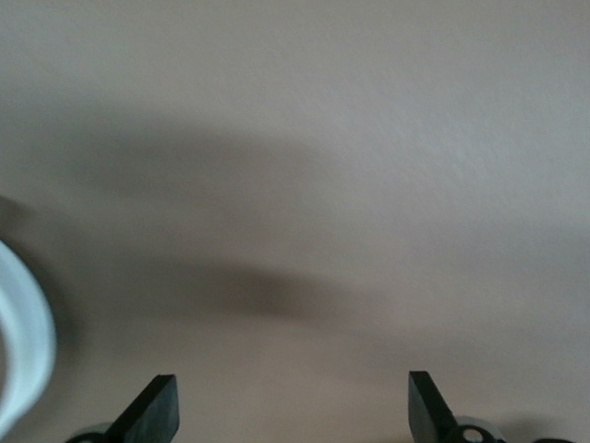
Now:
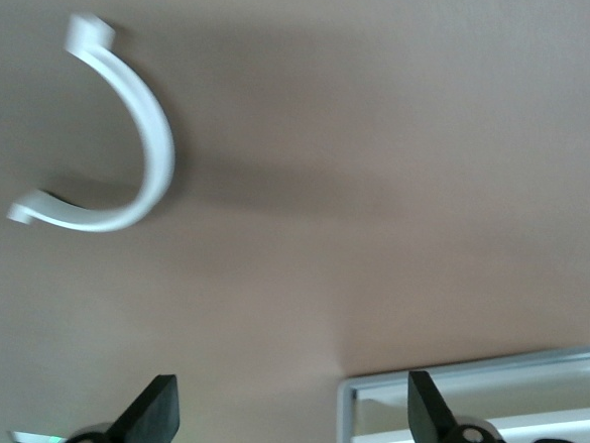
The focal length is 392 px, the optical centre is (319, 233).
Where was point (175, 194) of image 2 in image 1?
[43, 409]
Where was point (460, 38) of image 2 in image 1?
[429, 257]
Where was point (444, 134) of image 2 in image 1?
[407, 356]
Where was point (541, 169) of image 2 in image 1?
[512, 398]
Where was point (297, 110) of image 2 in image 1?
[231, 316]
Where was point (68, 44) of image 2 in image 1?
out of view
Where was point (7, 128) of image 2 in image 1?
out of view
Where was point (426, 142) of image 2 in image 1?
[386, 364]
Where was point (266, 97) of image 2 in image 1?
[194, 298]
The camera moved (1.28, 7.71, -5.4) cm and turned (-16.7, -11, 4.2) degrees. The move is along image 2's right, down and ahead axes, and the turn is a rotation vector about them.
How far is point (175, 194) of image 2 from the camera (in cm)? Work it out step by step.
In image 1: (43, 409)
Lens distortion: small
Without the rotation = (43, 409) rotated by (16.7, 11, -4.2) degrees = (167, 288)
Parallax in y = 288 - 194 = 94 px
Pixels from centre = 288 - 233 = 55 px
Depth = (focal length * move down - pixels from centre * move ahead) / parallax = (392 * 7.71 - 55 * (-5.4)) / 94 = (3022.32 - (-297)) / 94 = 3319.32 / 94 = 35.3 cm
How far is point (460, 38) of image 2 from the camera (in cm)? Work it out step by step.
In image 1: (429, 257)
Lens distortion: small
Without the rotation = (429, 257) rotated by (16.7, 11, -4.2) degrees = (518, 126)
Parallax in y = 126 - 38 = 88 px
Pixels from centre = 126 - 233 = -107 px
Depth = (focal length * move down - pixels from centre * move ahead) / parallax = (392 * 7.71 - (-107) * (-5.4)) / 88 = (3022.32 - 577.8) / 88 = 2444.52 / 88 = 27.8 cm
